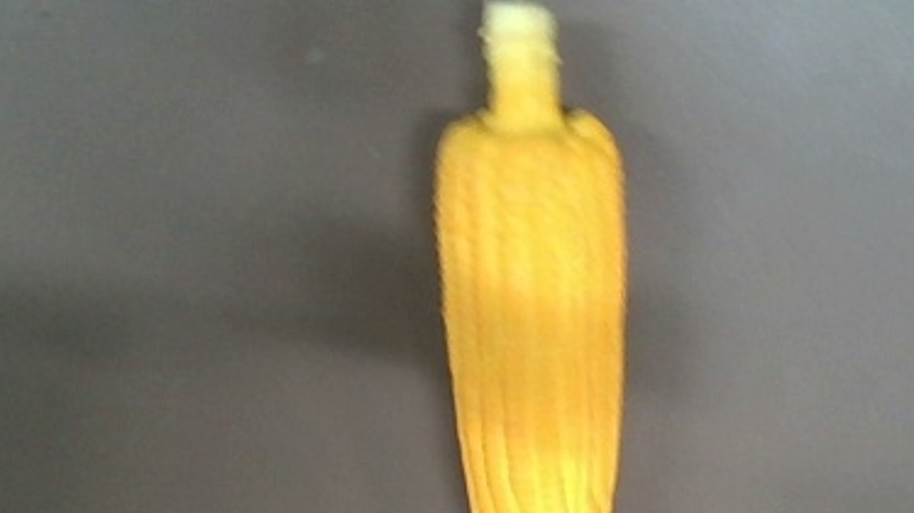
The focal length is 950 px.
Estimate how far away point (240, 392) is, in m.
0.31
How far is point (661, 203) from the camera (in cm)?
27.5
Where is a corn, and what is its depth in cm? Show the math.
Location: (531, 184)
Edge pixels: (448, 337), (624, 337)
Apparent span = 624 - 448 = 176 px
Real span ≈ 4.8 cm
Depth = focal length × real span / apparent span = 950 × 4.8 / 176 = 25.9 cm
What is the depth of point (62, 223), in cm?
29.3
